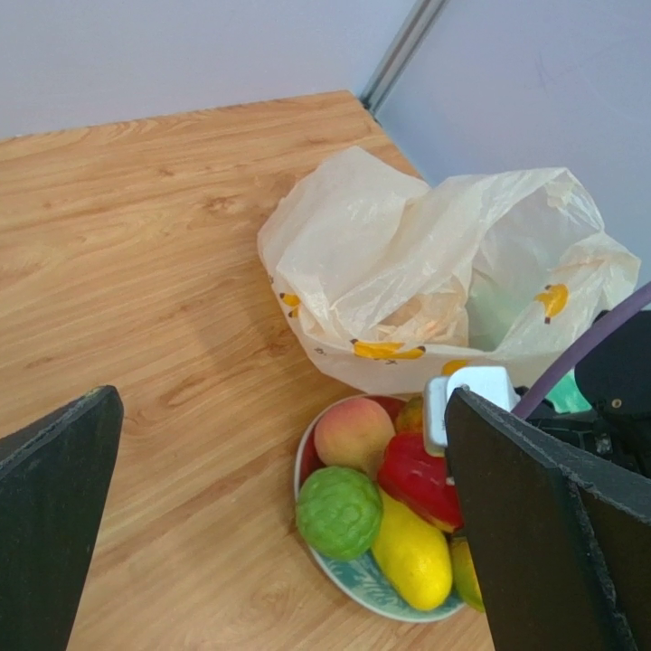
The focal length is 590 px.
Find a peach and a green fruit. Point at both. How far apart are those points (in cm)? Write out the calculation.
Peach: at (355, 426), depth ≈ 50.9 cm
Green fruit: at (339, 503), depth ≈ 46.6 cm
Gap across the image ≈ 5.7 cm
Depth gap = 50.9 - 46.6 = 4.3 cm
Distance = √(gap across the image² + depth gap²) = √(5.7² + 4.3²) = 7.1 cm
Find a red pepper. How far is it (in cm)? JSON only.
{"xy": [411, 473], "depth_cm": 45.0}
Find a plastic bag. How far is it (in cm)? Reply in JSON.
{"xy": [460, 274], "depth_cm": 53.8}
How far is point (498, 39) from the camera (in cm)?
81.6
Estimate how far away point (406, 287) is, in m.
0.528
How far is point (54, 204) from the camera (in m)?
0.609
